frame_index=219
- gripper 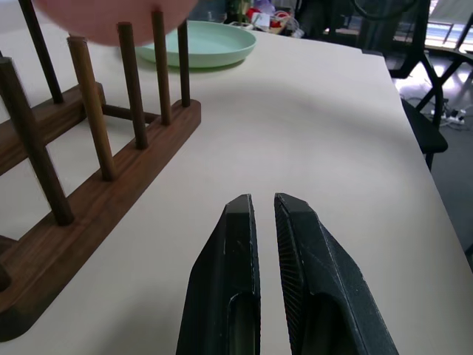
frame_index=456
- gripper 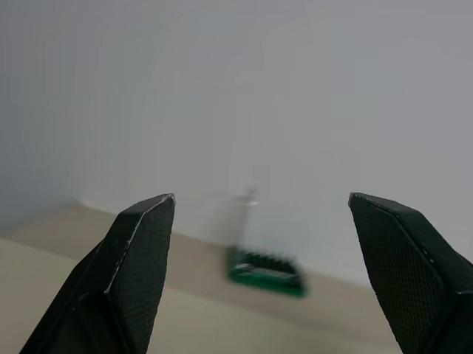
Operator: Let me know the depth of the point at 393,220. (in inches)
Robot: 2.9 inches.
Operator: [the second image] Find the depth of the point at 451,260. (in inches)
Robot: 2.4 inches.
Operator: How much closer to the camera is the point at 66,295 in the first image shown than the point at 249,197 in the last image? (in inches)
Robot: 18.9 inches.
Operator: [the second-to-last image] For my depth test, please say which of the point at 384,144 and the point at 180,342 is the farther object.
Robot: The point at 384,144.
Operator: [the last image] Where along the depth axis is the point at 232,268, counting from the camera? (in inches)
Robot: 21.2 inches.
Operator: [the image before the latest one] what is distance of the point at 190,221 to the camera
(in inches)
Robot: 7.1 inches.
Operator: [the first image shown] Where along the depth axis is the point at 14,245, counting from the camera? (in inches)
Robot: 5.4 inches.
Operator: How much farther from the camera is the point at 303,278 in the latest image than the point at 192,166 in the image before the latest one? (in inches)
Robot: 12.9 inches.
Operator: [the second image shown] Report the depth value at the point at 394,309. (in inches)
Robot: 2.9 inches.
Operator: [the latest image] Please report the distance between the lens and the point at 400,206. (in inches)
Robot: 3.1 inches.
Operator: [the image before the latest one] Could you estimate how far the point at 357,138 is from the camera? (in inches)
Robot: 11.1 inches.
